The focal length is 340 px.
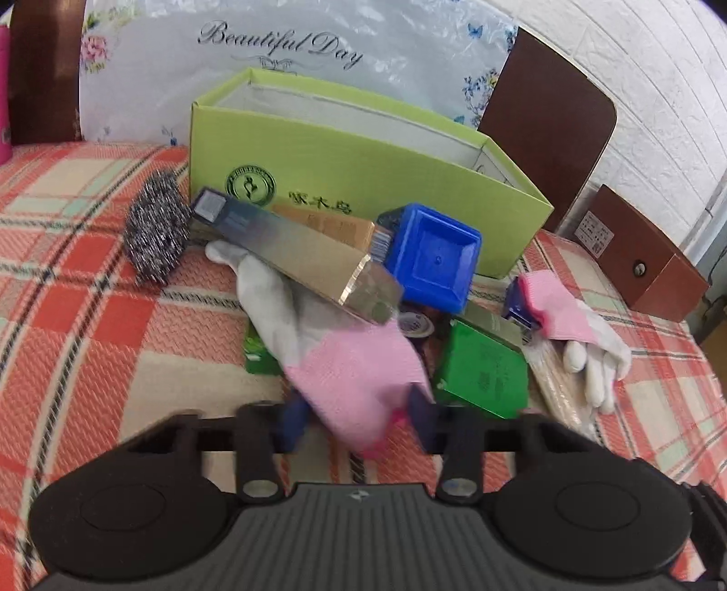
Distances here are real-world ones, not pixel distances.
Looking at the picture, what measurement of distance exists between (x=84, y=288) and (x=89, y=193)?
0.120 meters

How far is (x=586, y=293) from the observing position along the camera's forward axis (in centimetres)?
34.5

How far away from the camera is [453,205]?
0.762 feet

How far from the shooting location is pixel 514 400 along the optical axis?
0.585 feet

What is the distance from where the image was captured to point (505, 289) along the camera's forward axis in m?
0.292

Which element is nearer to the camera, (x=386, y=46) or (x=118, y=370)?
(x=118, y=370)

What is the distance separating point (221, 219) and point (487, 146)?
0.307 metres

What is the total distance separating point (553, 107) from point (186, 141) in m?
0.449

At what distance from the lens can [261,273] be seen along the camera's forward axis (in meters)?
0.159

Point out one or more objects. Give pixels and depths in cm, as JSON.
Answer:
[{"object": "green packet", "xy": [256, 352], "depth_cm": 15.2}, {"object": "pink-cuffed glove", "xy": [317, 337], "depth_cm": 15.1}, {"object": "open lime box", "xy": [363, 181], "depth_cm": 21.7}, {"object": "blue tub", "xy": [431, 257], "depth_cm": 18.7}]

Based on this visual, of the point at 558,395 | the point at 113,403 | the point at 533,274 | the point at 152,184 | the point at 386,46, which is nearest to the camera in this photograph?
the point at 113,403

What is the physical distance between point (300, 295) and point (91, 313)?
0.415ft

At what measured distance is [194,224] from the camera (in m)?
0.222

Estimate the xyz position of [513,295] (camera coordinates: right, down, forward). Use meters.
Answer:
(0.128, -0.010, 0.260)

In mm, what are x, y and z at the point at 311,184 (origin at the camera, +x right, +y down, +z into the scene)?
(-32, -83, 217)

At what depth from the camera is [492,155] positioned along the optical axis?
0.324 metres

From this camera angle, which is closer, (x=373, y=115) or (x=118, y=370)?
(x=118, y=370)

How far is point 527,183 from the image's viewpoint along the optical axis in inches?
10.41
